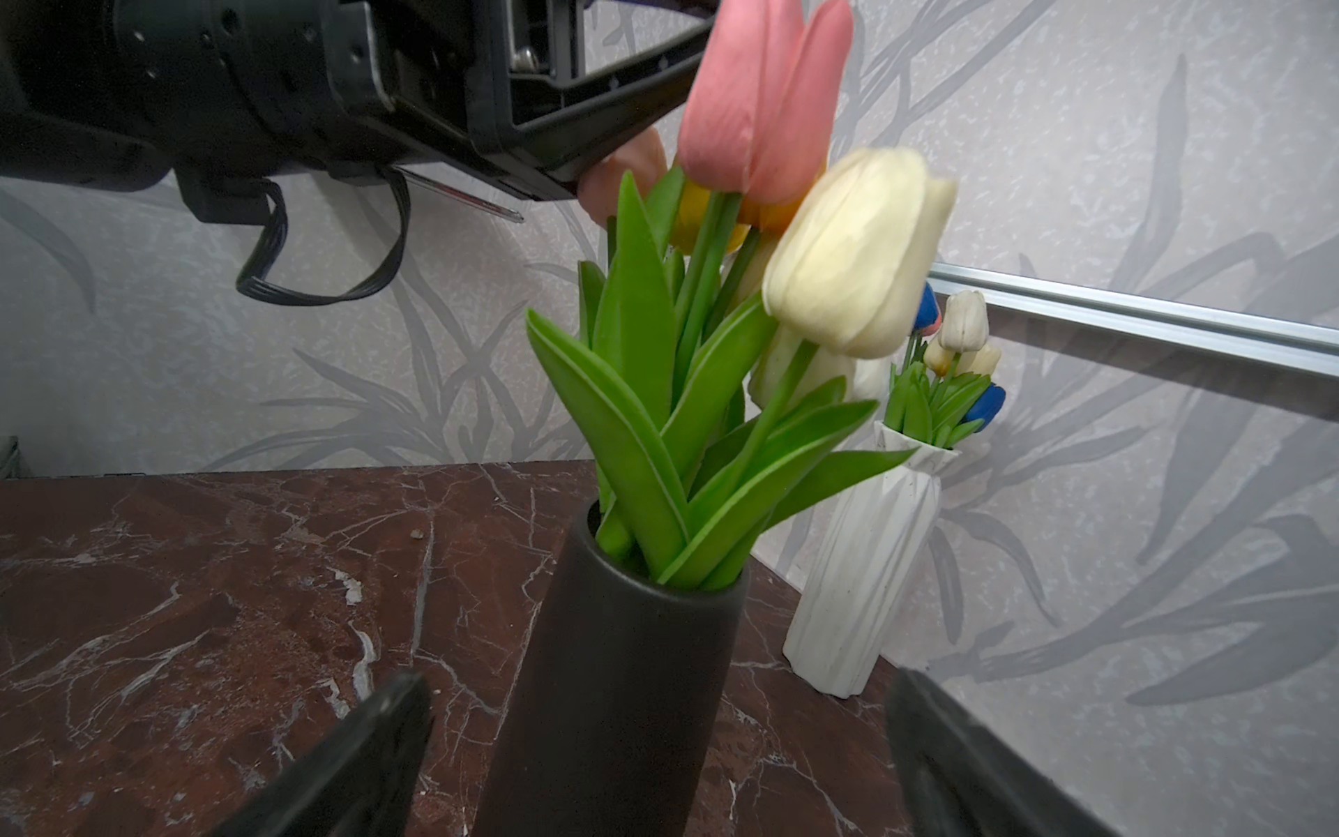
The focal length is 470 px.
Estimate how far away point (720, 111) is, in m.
0.105
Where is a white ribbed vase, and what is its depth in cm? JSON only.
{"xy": [886, 515], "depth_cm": 40.7}
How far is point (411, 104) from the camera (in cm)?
11.9
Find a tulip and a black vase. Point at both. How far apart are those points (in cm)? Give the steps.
Tulip: pixel (844, 280), depth ~ 9.7 cm
Black vase: pixel (621, 681), depth ~ 16.0 cm
Offset across the image ~ 12.0 cm
Depth offset = 16.0 - 9.7 = 6.3 cm
Straight-line distance = sqrt(offset across the image**2 + depth offset**2) = sqrt(12.0**2 + 6.3**2) = 13.6 cm
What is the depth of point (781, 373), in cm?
13.2
